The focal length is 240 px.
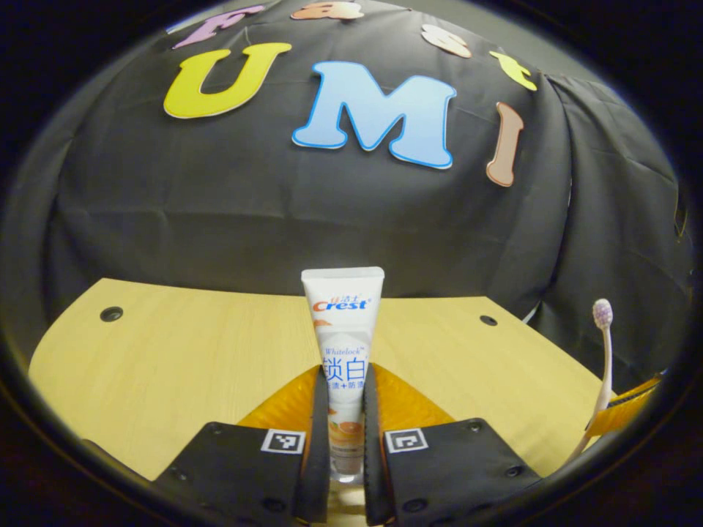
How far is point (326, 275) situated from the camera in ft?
0.297

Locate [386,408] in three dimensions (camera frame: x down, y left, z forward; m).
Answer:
(0.075, -0.017, 0.088)

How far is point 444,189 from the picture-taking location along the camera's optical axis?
1.936 feet

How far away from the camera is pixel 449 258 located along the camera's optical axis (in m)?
0.679

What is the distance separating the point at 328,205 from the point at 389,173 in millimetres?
181

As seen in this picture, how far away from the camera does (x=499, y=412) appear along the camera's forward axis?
0.249 metres

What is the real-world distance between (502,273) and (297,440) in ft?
3.056

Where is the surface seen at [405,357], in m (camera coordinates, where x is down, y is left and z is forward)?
(0.192, -0.098, 0.384)

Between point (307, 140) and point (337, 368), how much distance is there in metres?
0.538

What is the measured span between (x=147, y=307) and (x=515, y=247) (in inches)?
44.20

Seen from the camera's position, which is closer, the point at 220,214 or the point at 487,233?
the point at 220,214

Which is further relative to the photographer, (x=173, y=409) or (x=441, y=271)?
(x=441, y=271)

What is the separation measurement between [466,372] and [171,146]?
86.1 cm

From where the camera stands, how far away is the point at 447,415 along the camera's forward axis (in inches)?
2.99

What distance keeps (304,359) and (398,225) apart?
435 mm

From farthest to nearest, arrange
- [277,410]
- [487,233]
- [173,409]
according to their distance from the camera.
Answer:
1. [487,233]
2. [173,409]
3. [277,410]

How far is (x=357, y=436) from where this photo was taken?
96 millimetres

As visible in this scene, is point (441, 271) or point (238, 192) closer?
point (238, 192)

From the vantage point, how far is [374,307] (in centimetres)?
9.4

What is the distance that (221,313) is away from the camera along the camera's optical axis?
39.9 centimetres

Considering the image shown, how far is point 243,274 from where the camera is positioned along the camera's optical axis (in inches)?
21.46

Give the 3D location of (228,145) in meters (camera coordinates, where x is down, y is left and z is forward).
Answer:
(-0.315, 0.283, 0.424)

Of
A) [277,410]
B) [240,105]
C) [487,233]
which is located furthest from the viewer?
[487,233]
